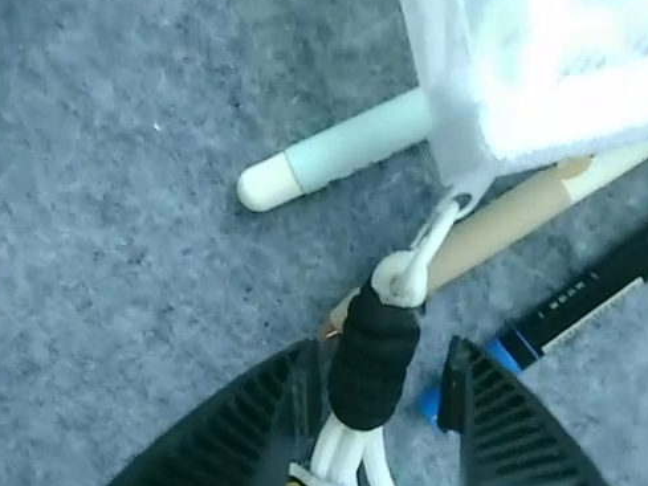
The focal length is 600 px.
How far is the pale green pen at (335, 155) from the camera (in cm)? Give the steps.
Actual span ≈ 1.2 cm
Edges: (323, 130), (345, 176)
Span in the image = sqrt((345 - 323)^2 + (176 - 130)^2) = 51 px
Distance = focal length * actual span / span in the image = 600 * 1.2 / 51 = 14.1 cm
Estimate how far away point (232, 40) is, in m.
0.147
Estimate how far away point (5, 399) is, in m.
0.155
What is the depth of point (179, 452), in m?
0.092
